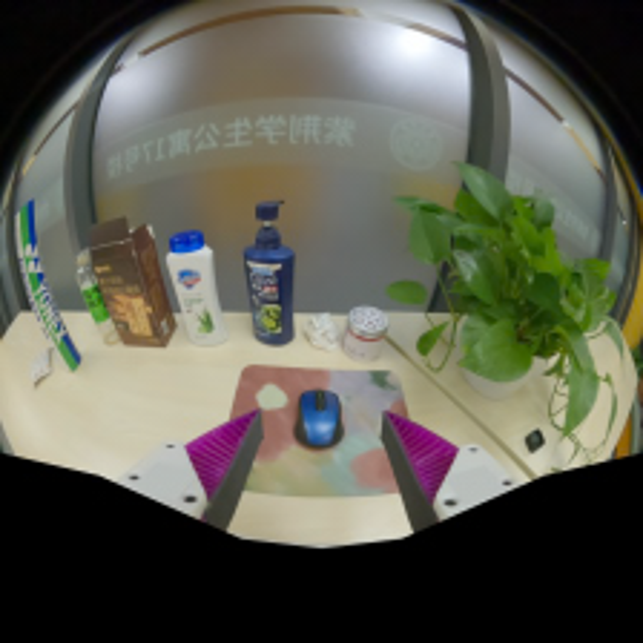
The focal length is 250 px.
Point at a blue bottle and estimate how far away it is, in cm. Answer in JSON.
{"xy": [268, 265], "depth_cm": 34.5}
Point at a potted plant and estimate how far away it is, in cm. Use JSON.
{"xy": [518, 299], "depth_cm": 25.4}
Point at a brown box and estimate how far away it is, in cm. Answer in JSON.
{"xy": [124, 265], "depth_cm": 29.7}
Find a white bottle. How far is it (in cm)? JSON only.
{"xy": [190, 262], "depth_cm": 32.7}
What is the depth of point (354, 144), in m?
0.399
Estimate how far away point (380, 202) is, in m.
0.478
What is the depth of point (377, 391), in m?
0.374
